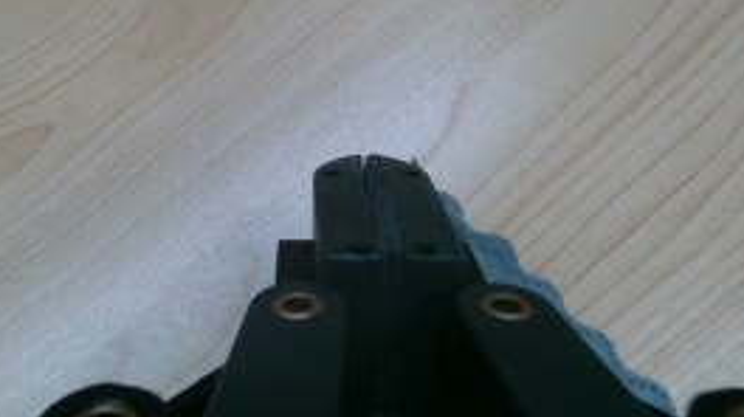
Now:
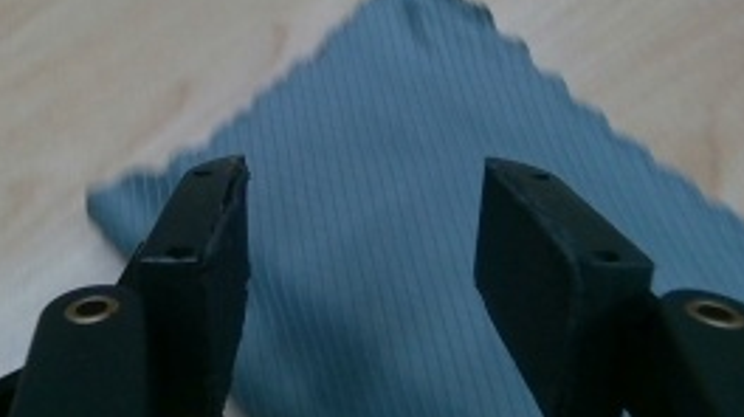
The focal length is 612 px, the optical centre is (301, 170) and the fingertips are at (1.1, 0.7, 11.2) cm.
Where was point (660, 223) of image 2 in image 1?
out of view
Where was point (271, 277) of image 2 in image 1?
out of view
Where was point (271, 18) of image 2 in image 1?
[240, 232]
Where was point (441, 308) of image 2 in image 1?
out of view
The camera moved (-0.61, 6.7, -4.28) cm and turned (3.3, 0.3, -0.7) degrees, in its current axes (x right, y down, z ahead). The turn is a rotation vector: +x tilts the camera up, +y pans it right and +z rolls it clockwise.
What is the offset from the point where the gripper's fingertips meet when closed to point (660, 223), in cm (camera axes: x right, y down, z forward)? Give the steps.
Match in image 1: out of view, so can't triangulate
Depth by eye ≈ 14.5 cm
Right of the camera = (x − centre x) × depth ÷ focal length = (660 − 301) × 14.5 ÷ 612 = 8.5 cm
Down from the camera = (y − centre y) × depth ÷ focal length = (223 − 170) × 14.5 ÷ 612 = 1.3 cm
From the fingertips = (right, down, depth) − fingertips = (8.5, 1.3, 14.5) − (1.1, 0.7, 11.2) = (7.4, 0.6, 3.3) cm
Would closing now pinch that exact spot? no
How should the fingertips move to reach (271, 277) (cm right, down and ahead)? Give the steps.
Match in image 1: out of view, so can't triangulate
Depth by eye ≈ 14.2 cm
Right of the camera = (x − centre x) × depth ÷ focal length = (271 − 301) × 14.2 ÷ 612 = -0.7 cm
Down from the camera = (y − centre y) × depth ÷ focal length = (277 − 170) × 14.2 ÷ 612 = 2.5 cm
From the fingertips = (right, down, depth) − fingertips = (-0.7, 2.5, 14.2) − (1.1, 0.7, 11.2) = (-1.8, 1.8, 3.0) cm
Would closing now pinch that exact spot? no
